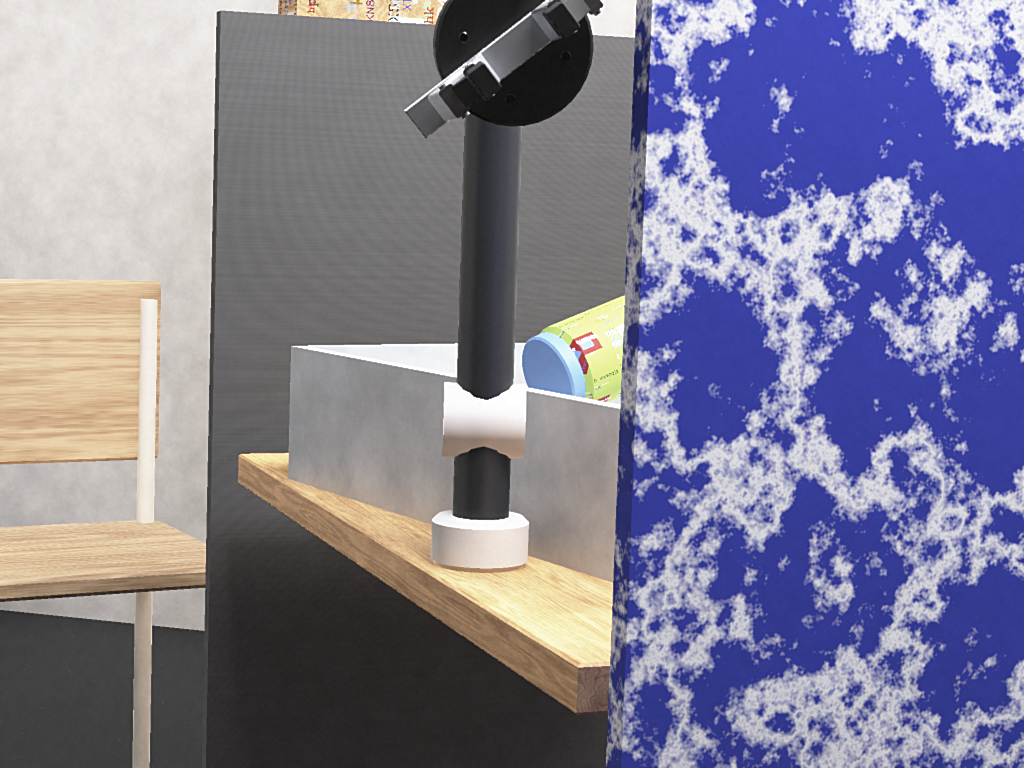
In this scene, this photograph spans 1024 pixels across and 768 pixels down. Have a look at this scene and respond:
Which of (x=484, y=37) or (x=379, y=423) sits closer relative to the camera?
(x=484, y=37)

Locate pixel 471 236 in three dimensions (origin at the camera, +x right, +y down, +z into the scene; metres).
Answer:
(-0.028, -0.102, 1.354)

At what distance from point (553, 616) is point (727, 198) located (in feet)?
1.098

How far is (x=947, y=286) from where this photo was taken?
106.2 cm

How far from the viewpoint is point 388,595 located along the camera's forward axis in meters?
2.071

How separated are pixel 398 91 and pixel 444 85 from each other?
43.96 inches

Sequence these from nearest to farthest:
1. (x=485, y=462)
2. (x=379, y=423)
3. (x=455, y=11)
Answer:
(x=455, y=11)
(x=485, y=462)
(x=379, y=423)

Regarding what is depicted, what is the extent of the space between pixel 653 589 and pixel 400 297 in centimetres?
106.0

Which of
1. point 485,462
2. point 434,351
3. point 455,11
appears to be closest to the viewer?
point 455,11

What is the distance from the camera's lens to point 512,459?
4.740 ft

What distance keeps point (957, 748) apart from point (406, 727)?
1.075 meters

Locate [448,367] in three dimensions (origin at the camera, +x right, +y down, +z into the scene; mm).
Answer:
(-59, -15, 1828)

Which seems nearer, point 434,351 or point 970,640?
point 970,640

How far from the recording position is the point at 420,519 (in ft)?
5.127

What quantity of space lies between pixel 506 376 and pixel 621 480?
0.352m

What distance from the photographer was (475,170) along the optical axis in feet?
4.428

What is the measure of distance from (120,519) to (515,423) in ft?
10.710

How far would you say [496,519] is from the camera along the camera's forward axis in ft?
4.494

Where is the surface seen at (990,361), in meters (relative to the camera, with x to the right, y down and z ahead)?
(0.263, -0.012, 1.076)

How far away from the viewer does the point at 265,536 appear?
2018 millimetres

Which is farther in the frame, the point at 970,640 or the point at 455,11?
the point at 970,640

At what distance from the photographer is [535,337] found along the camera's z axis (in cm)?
170.4

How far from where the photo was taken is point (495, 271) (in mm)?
1352
